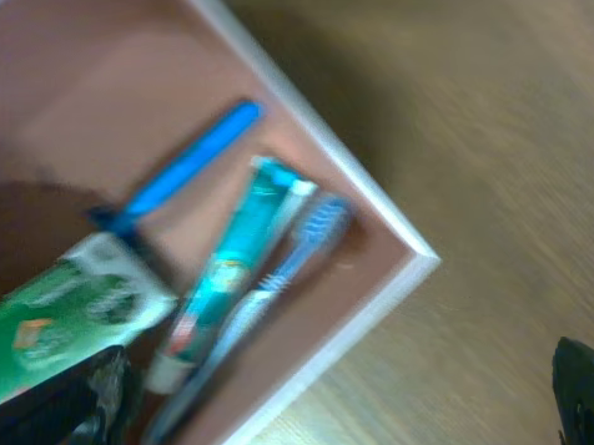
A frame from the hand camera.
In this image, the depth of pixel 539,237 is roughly 26.1 cm.
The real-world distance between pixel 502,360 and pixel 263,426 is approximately 16.2 cm.
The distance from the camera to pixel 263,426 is 25.7 cm.
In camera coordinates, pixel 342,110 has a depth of 25.4 cm.
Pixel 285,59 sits 25.2 cm from the camera.
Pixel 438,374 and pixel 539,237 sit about 11.4 cm from each other.
